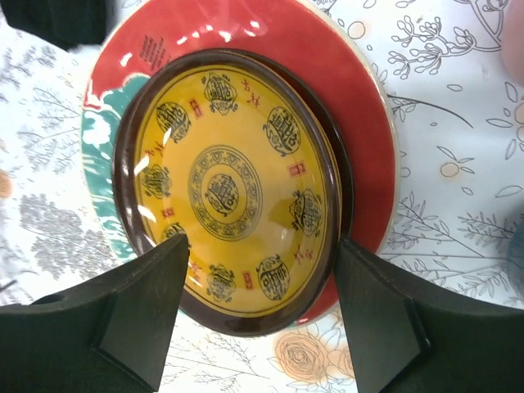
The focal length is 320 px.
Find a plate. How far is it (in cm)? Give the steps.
Location: (233, 171)
Edges: (147, 83), (315, 299)
Size in the image = sqrt((315 - 147)^2 + (299 - 83)^2) = 274 px
True size: about 15.1 cm
Distance from the camera = focal length * true size / size in the image = 320 * 15.1 / 274 = 17.6 cm
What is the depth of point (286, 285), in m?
0.170
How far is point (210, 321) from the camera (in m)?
0.202
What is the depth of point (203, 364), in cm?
27.2
